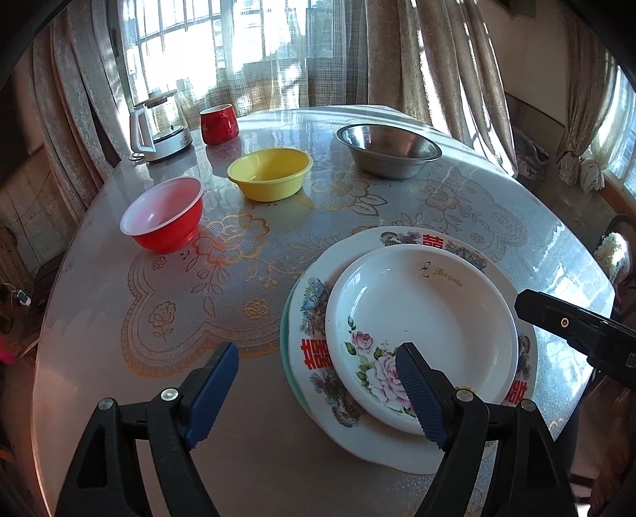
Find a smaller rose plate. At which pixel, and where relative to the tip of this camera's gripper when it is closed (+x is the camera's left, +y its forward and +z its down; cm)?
(429, 318), offset (-9.2, 5.1, -0.2)

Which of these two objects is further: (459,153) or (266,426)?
(459,153)

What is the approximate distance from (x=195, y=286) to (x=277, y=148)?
24.3cm

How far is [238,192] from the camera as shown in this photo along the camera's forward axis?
0.33 meters

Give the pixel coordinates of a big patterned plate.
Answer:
(434, 450)

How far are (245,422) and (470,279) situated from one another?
0.22 metres

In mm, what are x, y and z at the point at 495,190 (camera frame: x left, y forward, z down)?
(-350, 361, -171)

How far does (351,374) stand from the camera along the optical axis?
13.5 cm

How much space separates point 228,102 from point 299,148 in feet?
2.35

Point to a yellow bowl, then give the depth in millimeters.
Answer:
(270,172), 346 millimeters

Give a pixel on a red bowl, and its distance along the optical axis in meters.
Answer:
(165, 214), 0.282 meters

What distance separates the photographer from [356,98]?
2.972 feet

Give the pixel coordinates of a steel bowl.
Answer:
(386, 150)

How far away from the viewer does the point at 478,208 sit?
0.31m

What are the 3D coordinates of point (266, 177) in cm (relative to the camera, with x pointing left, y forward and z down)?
(7.5, 34.6, -15.3)

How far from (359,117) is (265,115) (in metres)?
0.29

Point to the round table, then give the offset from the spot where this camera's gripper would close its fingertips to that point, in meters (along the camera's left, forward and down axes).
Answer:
[120, 357], offset (0.189, 0.040, 0.043)

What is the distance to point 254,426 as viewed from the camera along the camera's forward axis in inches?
5.76

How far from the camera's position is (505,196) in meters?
0.35

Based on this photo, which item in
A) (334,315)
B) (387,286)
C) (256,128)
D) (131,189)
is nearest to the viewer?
(334,315)

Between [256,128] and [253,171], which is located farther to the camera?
[256,128]

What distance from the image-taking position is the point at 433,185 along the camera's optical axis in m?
0.35

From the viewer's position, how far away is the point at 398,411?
13.1 cm
